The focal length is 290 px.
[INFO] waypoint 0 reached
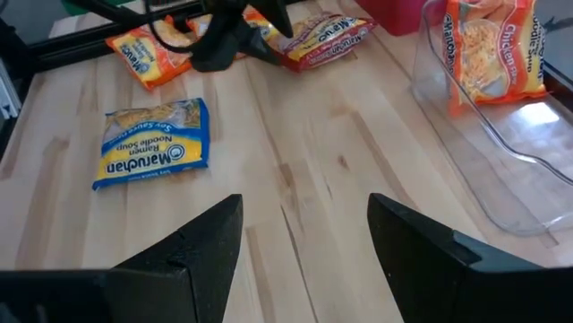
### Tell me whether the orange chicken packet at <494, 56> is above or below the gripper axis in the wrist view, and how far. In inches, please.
up 2.0 in

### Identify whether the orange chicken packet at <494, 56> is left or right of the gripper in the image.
right

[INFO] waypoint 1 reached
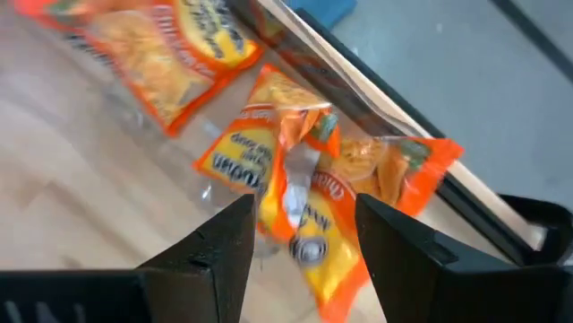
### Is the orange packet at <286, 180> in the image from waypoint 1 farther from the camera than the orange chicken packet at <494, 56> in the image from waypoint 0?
no

